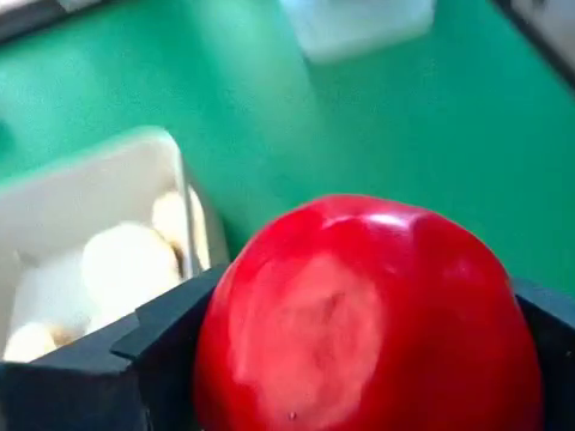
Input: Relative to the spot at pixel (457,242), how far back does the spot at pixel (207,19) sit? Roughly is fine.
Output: About 379 mm.
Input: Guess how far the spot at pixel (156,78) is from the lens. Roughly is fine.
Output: About 416 mm.
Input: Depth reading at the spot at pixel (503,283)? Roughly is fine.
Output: About 65 mm.
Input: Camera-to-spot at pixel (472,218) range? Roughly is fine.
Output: About 242 mm.
